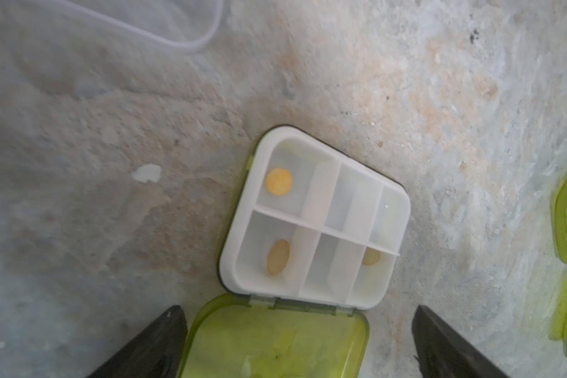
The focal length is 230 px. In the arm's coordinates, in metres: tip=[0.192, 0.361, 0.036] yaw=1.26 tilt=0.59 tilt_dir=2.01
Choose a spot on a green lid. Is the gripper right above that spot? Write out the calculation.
Green lid: pixel (275, 340)
Where the gripper would land: (279, 293)
Gap right in the image ~ 0.000 m
Gap up in the image ~ -0.026 m
Image right, in the arm's axes = (cos(yaw), sin(yaw)) = (cos(1.26), sin(1.26)) = (0.306, 0.952)
Image up, in the arm's axes = (-sin(yaw), cos(yaw)) = (-0.952, 0.306)
Move = gap right * image right + gap up * image up = 0.000 * (0.306, 0.952) + (-0.026) * (-0.952, 0.306) = (0.025, -0.008) m
Target = tip + move = (0.192, 0.361) + (0.025, -0.008) = (0.217, 0.353) m
Distance to move = sqrt(0.025**2 + (-0.008)**2) = 0.026 m
Lined up (within 0.02 m)? 0.026 >= 0.02, so no
